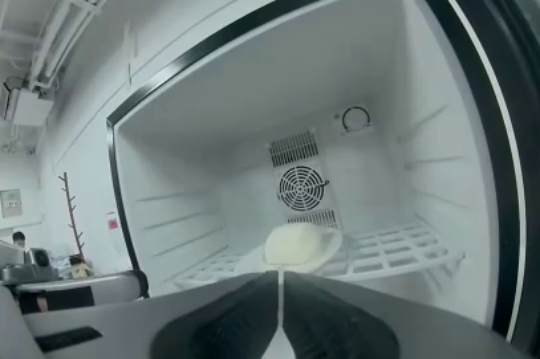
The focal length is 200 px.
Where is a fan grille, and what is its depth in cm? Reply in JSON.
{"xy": [299, 187], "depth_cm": 34.6}
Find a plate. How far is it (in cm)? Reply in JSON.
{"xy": [329, 249], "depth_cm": 21.8}
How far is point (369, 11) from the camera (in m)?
0.136
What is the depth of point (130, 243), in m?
0.221
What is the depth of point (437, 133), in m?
0.150
